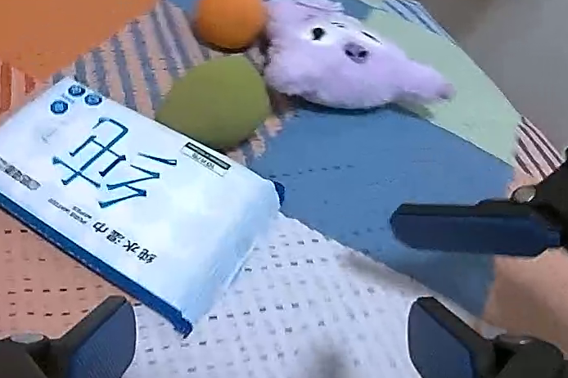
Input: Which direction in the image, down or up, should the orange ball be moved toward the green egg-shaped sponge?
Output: Down.
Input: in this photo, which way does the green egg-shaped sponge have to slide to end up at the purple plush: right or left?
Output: Right.
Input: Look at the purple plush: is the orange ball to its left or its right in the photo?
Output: Left.
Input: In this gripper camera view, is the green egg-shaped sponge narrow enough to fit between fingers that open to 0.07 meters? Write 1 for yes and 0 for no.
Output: 1
